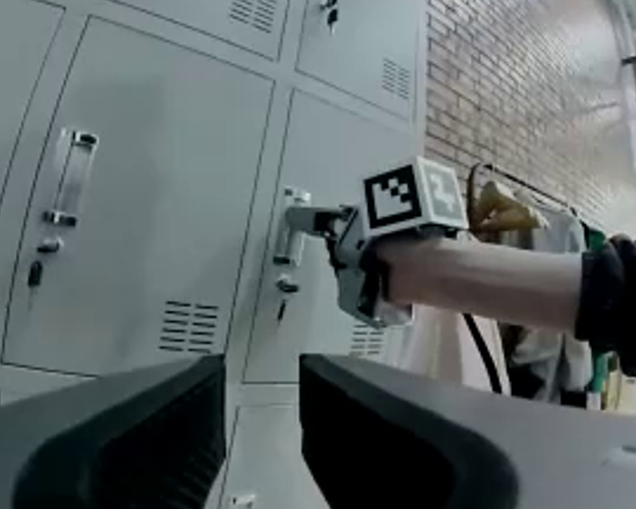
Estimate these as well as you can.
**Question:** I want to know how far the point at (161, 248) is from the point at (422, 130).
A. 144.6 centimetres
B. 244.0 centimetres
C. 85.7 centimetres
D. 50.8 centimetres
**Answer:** D

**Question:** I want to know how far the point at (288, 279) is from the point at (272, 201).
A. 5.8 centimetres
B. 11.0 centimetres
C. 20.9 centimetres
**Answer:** B

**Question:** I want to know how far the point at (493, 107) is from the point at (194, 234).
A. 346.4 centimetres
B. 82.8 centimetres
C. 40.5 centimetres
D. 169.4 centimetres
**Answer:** D

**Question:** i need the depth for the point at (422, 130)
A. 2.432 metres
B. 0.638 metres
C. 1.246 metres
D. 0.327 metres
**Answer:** B

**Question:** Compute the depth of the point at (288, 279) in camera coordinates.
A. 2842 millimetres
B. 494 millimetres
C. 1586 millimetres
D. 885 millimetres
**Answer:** B

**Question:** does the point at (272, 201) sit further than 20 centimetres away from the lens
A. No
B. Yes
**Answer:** B

